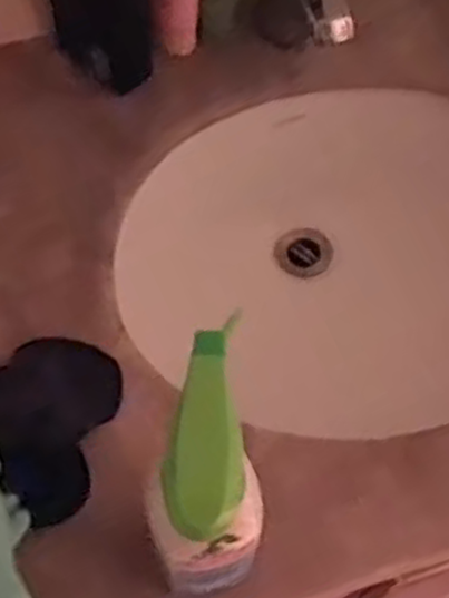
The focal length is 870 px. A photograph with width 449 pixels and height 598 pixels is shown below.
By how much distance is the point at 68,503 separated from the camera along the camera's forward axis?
0.617 meters

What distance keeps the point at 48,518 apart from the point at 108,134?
344mm

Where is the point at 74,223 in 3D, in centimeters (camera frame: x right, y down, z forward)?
(-12.4, -6.2, 72.9)

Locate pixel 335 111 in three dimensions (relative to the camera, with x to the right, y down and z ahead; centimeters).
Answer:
(11.1, -18.5, 88.4)

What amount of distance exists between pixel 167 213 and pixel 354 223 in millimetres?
200

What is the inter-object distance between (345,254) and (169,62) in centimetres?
28.0

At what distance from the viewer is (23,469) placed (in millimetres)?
622

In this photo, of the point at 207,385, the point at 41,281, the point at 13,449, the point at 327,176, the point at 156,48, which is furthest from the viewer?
the point at 327,176

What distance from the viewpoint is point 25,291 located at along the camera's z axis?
69.9 centimetres

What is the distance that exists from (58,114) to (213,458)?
463 mm

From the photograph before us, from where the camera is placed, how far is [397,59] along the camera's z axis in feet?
2.845

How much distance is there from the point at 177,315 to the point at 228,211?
0.419 feet

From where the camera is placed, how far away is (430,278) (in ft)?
3.119

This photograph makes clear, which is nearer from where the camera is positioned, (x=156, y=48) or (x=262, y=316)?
(x=156, y=48)

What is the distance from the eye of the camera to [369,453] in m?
0.636

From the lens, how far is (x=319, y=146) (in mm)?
906

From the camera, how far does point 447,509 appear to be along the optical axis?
634 mm

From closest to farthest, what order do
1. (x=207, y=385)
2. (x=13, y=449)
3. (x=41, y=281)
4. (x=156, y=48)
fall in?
(x=207, y=385), (x=13, y=449), (x=41, y=281), (x=156, y=48)

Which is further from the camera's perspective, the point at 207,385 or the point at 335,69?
the point at 335,69

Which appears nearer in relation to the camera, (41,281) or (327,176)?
(41,281)

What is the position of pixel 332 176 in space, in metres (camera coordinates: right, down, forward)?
(0.112, -0.127, 0.920)

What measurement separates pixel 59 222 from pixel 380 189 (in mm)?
357

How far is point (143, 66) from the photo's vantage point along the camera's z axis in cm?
81.3
